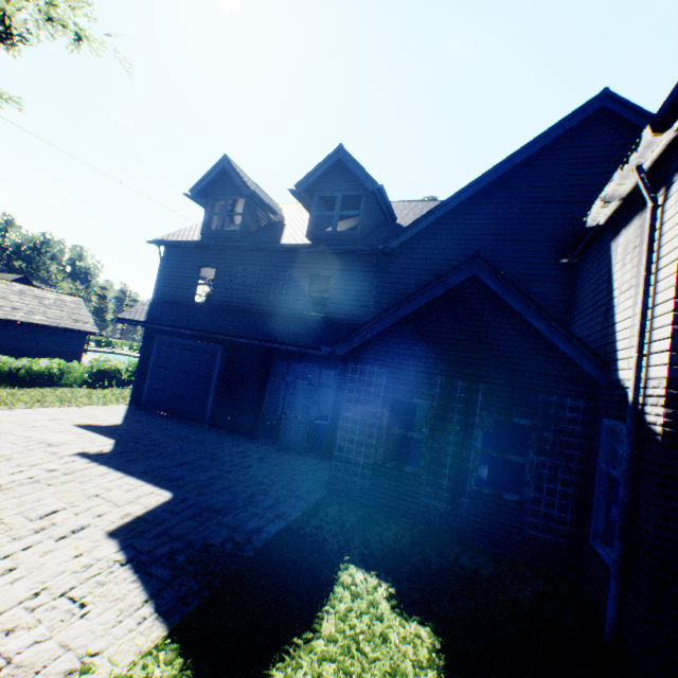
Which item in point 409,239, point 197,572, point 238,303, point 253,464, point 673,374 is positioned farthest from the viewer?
point 238,303

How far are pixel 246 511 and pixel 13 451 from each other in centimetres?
556

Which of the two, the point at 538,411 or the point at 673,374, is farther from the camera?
the point at 538,411

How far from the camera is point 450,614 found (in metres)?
4.57

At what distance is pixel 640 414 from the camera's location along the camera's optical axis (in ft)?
15.2

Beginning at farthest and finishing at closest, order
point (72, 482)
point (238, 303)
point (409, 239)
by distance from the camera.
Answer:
point (238, 303) → point (409, 239) → point (72, 482)

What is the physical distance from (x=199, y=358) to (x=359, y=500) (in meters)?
8.51

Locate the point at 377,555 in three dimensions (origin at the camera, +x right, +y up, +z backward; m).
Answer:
(0.65, -3.66, -5.73)

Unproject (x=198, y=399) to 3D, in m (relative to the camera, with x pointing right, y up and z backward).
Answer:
(-5.34, -2.32, -12.90)

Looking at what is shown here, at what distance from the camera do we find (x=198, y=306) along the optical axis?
13.3 metres

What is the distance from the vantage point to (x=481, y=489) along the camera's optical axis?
6848mm

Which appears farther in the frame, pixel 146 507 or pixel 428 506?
pixel 428 506

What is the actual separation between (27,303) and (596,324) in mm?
28240

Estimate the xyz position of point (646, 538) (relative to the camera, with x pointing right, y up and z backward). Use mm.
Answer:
(3706, -2405, -4082)

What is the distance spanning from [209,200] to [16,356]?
16085 millimetres

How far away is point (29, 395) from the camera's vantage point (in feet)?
46.5

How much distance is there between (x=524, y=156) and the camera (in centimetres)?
947

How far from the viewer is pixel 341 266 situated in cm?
1147

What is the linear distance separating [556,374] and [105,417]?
42.6 feet

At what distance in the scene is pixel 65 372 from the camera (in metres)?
20.2

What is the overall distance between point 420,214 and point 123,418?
13.4 metres

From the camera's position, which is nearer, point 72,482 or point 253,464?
point 72,482

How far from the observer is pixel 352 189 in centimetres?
1197
